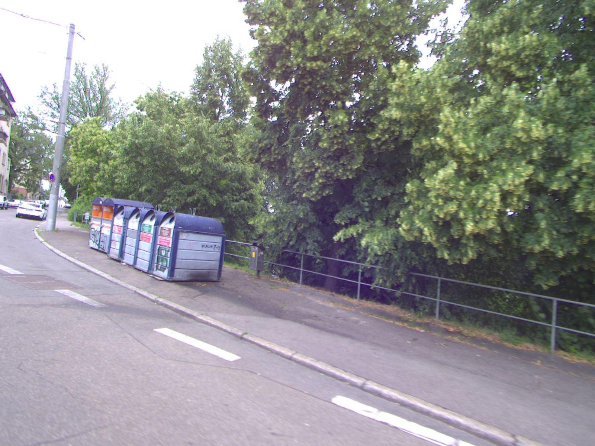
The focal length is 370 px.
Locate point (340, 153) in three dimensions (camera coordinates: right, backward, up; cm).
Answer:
(106, -901, 164)

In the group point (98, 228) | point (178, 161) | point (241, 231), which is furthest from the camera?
point (241, 231)

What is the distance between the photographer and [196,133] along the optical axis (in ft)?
46.0

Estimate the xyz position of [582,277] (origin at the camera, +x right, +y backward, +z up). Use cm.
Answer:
(508, -643, -94)

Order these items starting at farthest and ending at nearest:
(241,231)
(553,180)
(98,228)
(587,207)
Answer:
(241,231) > (98,228) > (553,180) > (587,207)

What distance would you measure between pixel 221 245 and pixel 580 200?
7858 millimetres

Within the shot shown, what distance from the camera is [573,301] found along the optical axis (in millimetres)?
7163

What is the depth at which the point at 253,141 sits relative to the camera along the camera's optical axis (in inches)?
448

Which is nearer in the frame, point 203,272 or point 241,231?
point 203,272

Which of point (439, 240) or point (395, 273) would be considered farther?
point (395, 273)

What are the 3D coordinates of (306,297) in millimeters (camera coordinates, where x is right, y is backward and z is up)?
(238, -9233, -1826)

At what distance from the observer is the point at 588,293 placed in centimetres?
671

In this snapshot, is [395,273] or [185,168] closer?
[395,273]

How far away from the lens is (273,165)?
12229 mm

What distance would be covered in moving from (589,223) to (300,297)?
5934 millimetres

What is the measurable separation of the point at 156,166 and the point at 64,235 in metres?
8.43

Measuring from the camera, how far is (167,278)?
905 cm

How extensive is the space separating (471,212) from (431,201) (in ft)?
2.64

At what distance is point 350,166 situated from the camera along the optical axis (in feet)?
28.7

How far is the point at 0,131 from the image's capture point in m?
59.1

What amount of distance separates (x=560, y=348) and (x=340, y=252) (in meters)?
5.38

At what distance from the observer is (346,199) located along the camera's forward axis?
975cm

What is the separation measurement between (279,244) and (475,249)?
6053 millimetres
